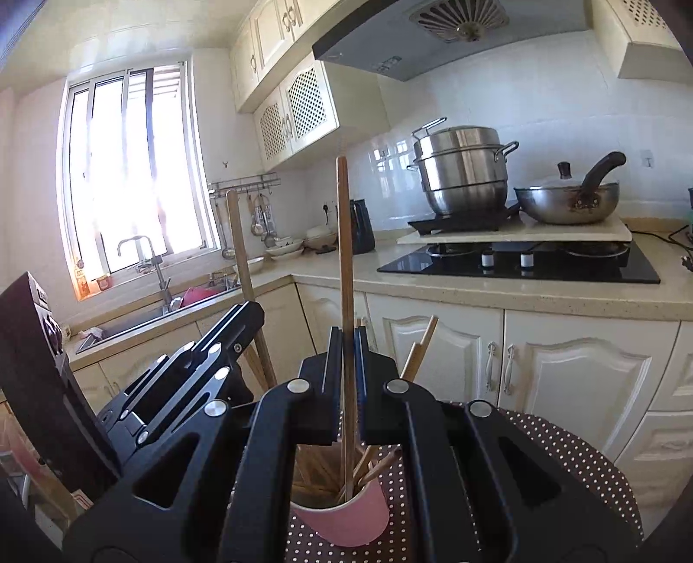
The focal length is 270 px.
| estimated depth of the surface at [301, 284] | 1042mm |
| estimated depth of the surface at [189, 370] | 129mm |
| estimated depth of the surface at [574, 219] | 430mm |
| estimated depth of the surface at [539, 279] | 449mm |
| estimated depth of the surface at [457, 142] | 626mm |
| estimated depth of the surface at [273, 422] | 61mm |
